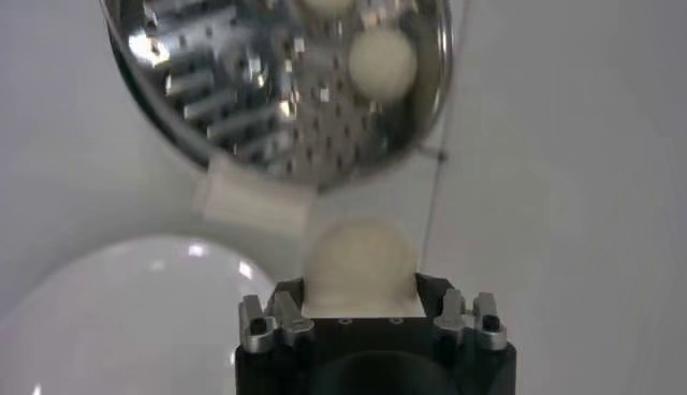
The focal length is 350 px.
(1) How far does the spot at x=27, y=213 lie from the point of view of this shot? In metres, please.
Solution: About 0.364 m
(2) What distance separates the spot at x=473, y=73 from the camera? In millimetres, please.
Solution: About 604 mm
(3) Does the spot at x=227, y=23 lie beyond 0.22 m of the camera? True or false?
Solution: True
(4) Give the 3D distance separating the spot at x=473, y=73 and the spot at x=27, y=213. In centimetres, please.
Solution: About 64.5 cm
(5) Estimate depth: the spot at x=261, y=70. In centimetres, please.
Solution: About 33.3 cm
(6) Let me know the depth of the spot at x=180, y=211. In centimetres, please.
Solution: About 42.7 cm
